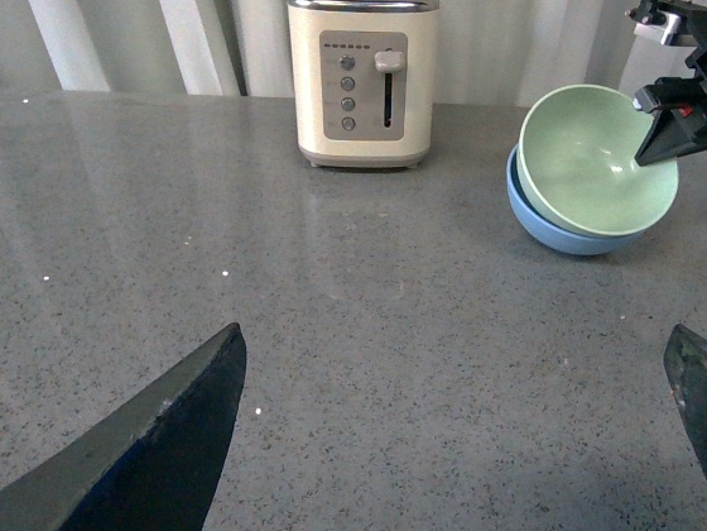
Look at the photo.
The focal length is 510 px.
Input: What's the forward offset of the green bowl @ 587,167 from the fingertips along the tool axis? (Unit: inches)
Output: 14.7
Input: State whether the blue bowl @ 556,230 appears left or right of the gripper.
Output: right
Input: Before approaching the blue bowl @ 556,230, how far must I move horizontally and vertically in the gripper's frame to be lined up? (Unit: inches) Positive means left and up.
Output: -4.7, -5.5
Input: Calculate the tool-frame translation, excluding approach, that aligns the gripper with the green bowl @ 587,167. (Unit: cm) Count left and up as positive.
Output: -16.8, -11.5
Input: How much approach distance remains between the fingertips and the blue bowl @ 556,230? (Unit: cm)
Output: 29.3
